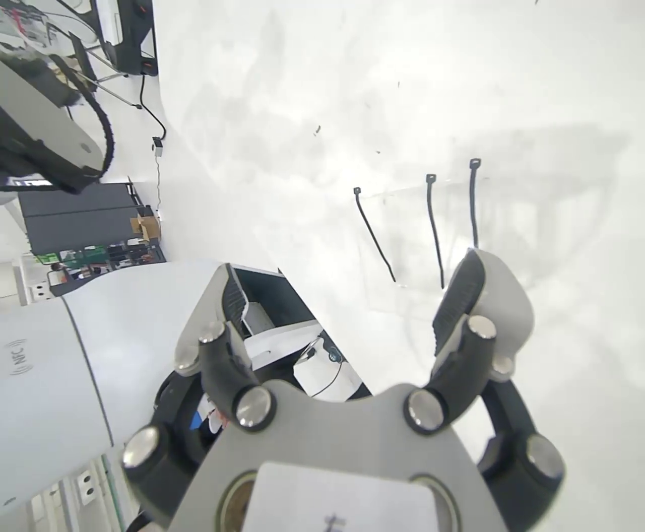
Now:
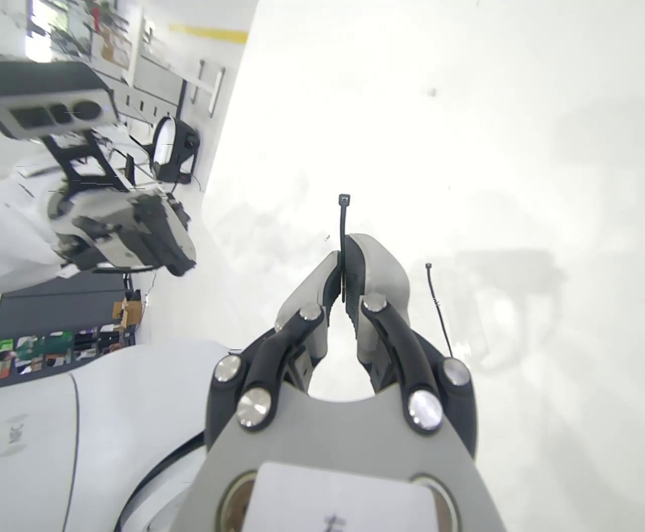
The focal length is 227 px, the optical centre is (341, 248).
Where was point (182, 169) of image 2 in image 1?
[144, 52]
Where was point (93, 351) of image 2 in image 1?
[129, 261]
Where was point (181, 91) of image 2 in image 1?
out of view
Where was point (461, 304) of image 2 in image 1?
[506, 221]
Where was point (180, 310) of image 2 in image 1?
[192, 224]
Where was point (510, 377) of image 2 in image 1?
[555, 313]
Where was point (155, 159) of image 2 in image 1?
[105, 37]
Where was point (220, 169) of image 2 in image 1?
[164, 31]
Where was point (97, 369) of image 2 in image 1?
[89, 292]
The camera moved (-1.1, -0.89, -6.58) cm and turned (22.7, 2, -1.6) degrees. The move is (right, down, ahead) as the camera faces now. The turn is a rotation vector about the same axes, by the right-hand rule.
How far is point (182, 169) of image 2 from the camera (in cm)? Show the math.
In image 1: (144, 52)
Lens distortion: small
With the camera's turn undone = (144, 52) rotated by (-22.7, -2, 1.6) degrees = (177, 167)
Shift in x = 177 - 182 = -5 px, too small to triangulate
Depth ≈ 256.6 cm
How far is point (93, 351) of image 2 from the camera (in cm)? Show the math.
In image 1: (129, 261)
Lens distortion: small
With the camera's turn undone = (129, 261) rotated by (-22.7, -2, 1.6) degrees = (88, 354)
Shift in x = 88 - 93 = -5 px, too small to triangulate
Depth ≈ 361.5 cm
